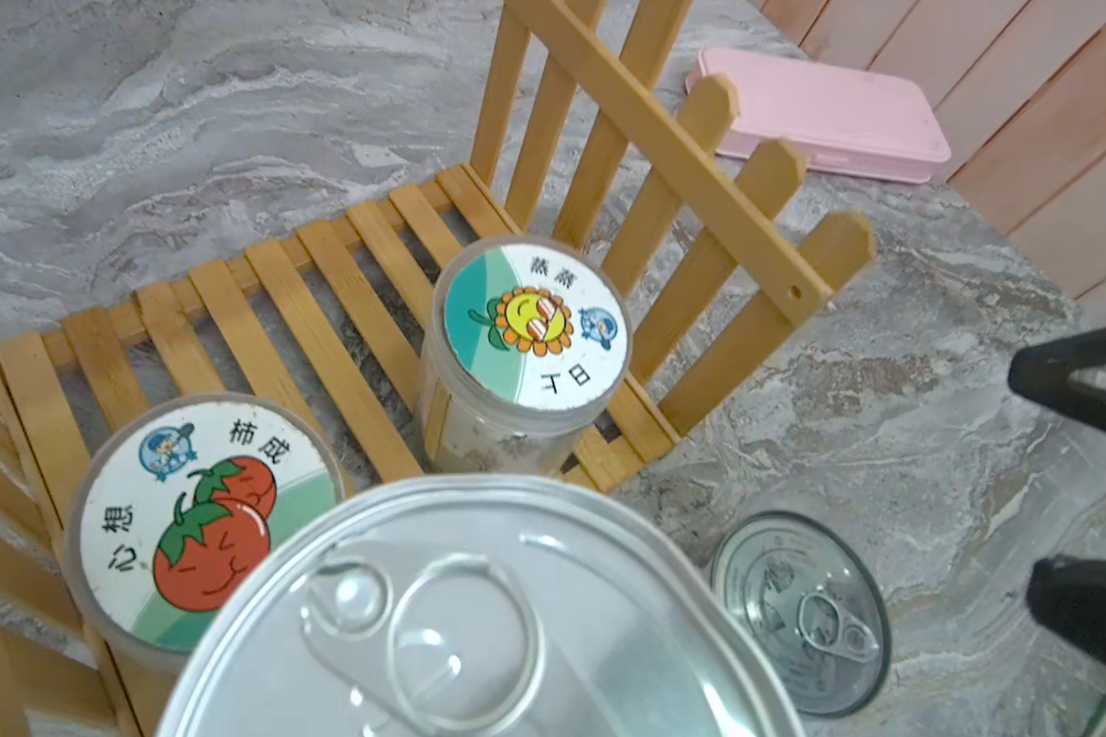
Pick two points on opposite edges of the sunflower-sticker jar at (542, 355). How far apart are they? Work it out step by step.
True size ≈ 8.1 cm
Opposite edges: (423, 351), (628, 358)
Size in the image = √((628 − 423)² + (358 − 351)²) = 205 px
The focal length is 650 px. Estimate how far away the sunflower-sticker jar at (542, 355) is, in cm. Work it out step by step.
Depth = focal length × true size ÷ size in the image = 650 × 8.1 ÷ 205 = 25.7 cm
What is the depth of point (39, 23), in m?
0.425
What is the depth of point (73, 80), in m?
0.410
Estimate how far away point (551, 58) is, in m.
0.313
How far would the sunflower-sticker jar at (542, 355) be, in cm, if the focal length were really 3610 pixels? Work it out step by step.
Depth = focal length × true size ÷ size in the image = 3610 × 8.1 ÷ 205 = 142.6 cm
